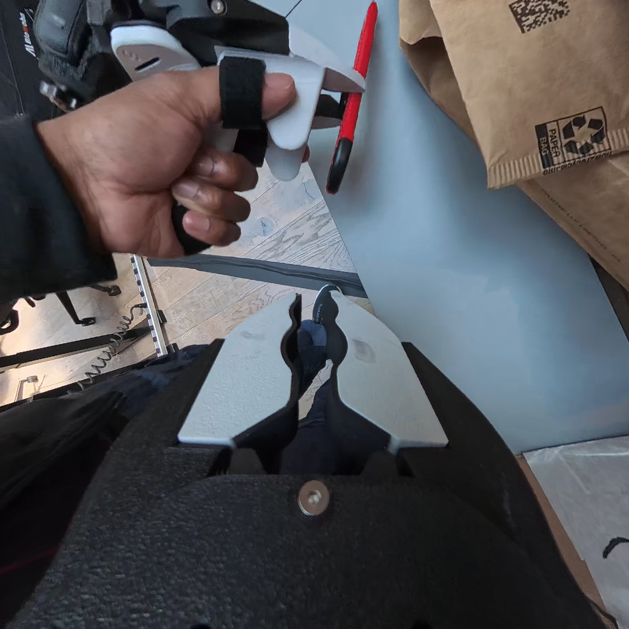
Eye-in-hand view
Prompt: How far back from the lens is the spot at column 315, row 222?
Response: The camera is 101.8 cm from the spot at column 315, row 222.

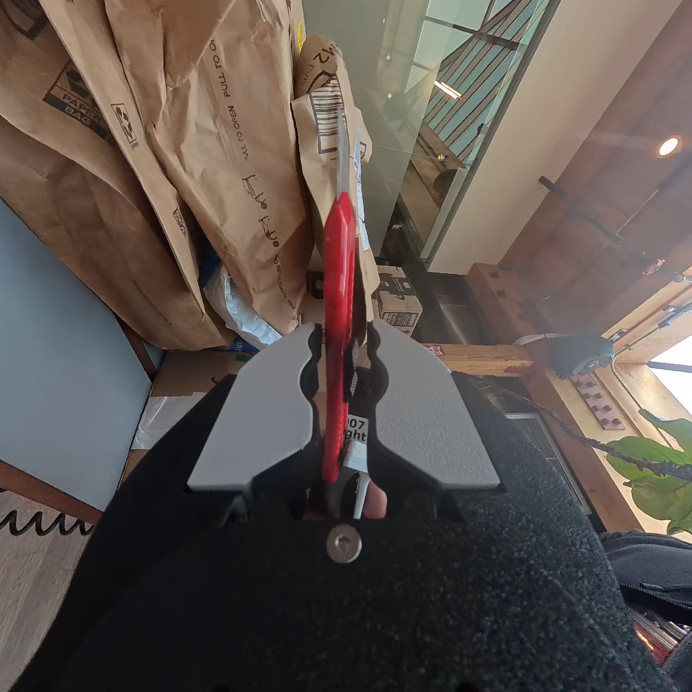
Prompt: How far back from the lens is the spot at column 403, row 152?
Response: The camera is 229.4 cm from the spot at column 403, row 152.

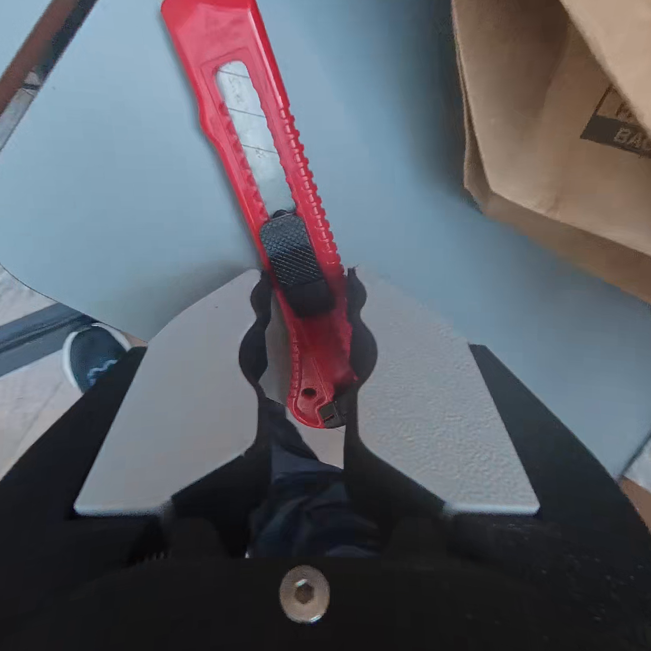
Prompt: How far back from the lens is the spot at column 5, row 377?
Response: The camera is 77.0 cm from the spot at column 5, row 377.

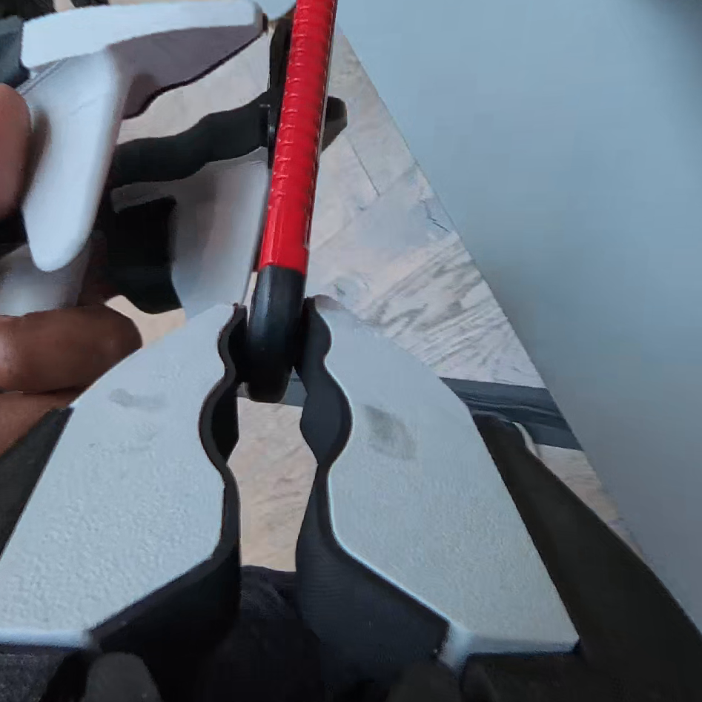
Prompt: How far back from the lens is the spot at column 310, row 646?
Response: The camera is 40.4 cm from the spot at column 310, row 646.

